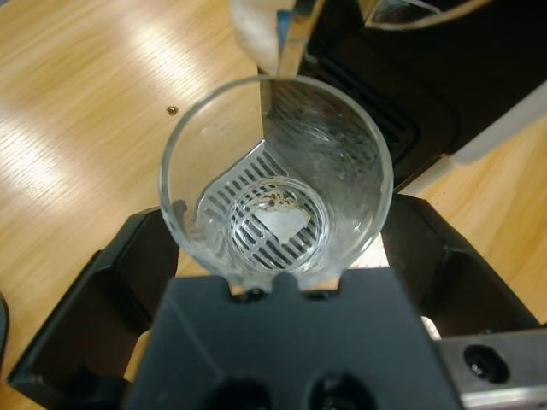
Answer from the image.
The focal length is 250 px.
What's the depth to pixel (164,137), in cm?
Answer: Roughly 20.3 cm.
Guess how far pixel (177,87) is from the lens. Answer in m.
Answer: Roughly 0.216 m.
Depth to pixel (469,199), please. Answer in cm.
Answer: Roughly 19.6 cm.
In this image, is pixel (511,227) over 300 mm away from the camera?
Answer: Nope.
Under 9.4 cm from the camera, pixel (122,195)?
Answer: Nope.
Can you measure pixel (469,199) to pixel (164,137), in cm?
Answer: Roughly 24.5 cm.
